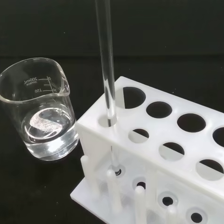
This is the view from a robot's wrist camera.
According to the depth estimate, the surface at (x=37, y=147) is 30.8cm from the camera.
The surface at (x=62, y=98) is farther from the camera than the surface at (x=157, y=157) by 6.1cm.
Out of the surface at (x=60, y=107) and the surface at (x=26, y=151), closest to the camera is the surface at (x=60, y=107).
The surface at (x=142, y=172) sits 29.8cm from the camera.
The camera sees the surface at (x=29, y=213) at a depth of 28.6cm.
